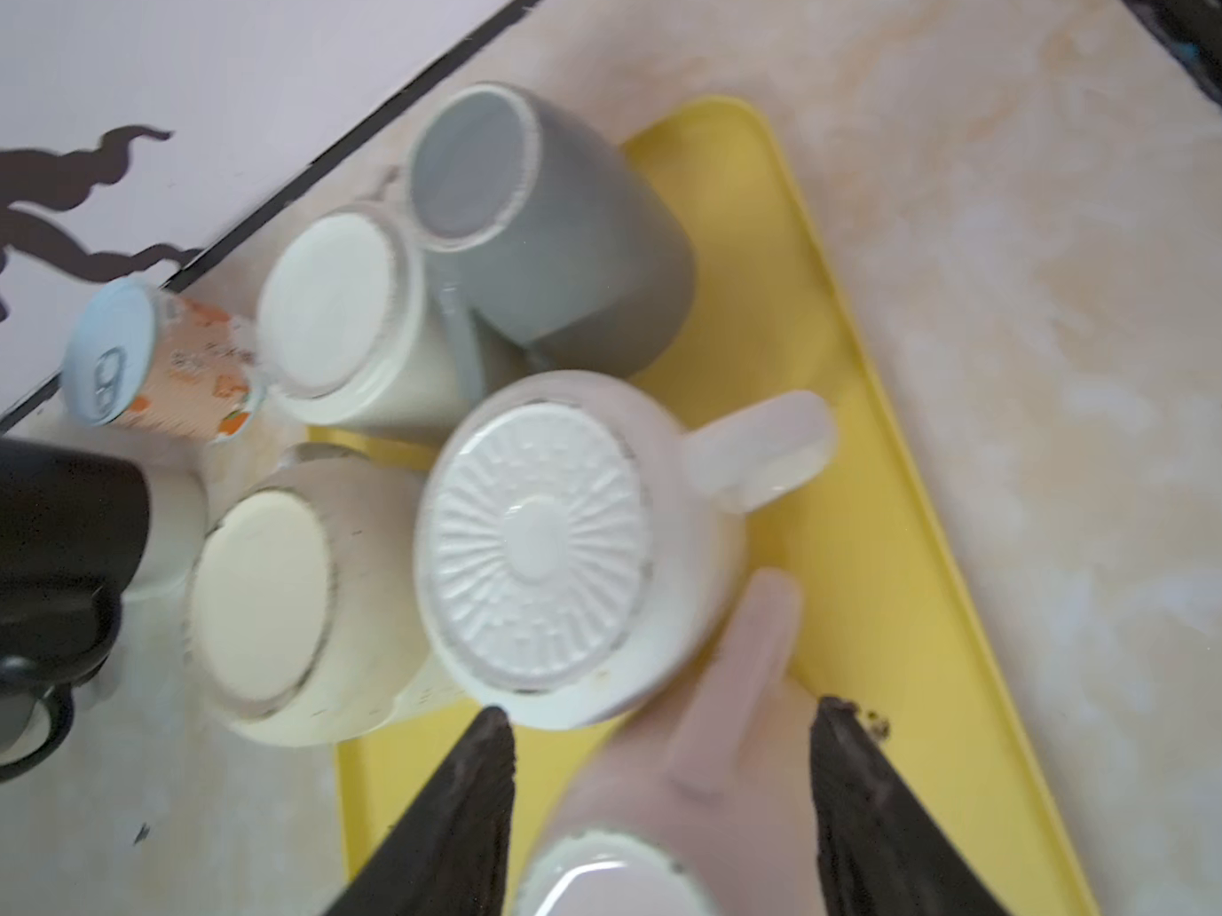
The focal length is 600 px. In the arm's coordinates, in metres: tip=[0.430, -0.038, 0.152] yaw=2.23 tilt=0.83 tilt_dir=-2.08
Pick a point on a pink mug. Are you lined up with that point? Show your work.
Pink mug: pixel (715, 773)
Where the gripper would land, going straight down: (756, 671)
Error right in the image ≈ -0.005 m
Error up in the image ≈ -0.019 m
Image right, in the arm's axes = (cos(yaw), sin(yaw)) = (cos(2.23), sin(2.23)) = (-0.612, 0.790)
Image up, in the arm's axes = (-sin(yaw), cos(yaw)) = (-0.790, -0.612)
Move = error right · image right + error up · image up = -0.005 · (-0.612, 0.790) + (-0.019) · (-0.790, -0.612) = (0.018, 0.008) m
New position = tip + move = (0.430, -0.038) + (0.018, 0.008) = (0.448, -0.030) m
Length of the move = √(0.018² + 0.008²) = 0.01970 m
Lined up (within 0.02 m)? 0.01970 < 0.02, so yes
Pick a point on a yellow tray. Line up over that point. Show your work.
Yellow tray: pixel (891, 578)
Where the gripper would land, going straight down: (756, 671)
Error right in the image ≈ 0.034 m
Error up in the image ≈ 0.021 m
Image right, in the arm's axes = (cos(yaw), sin(yaw)) = (cos(2.23), sin(2.23)) = (-0.612, 0.790)
Image up, in the arm's axes = (-sin(yaw), cos(yaw)) = (-0.790, -0.612)
Move = error right · image right + error up · image up = 0.034 · (-0.612, 0.790) + 0.021 · (-0.790, -0.612) = (-0.037, 0.014) m
New position = tip + move = (0.430, -0.038) + (-0.037, 0.014) = (0.393, -0.024) m
Length of the move = √((-0.037)² + 0.014²) = 0.040 m
Lined up already (within 0.02 m)? 0.040 ≥ 0.02, so no
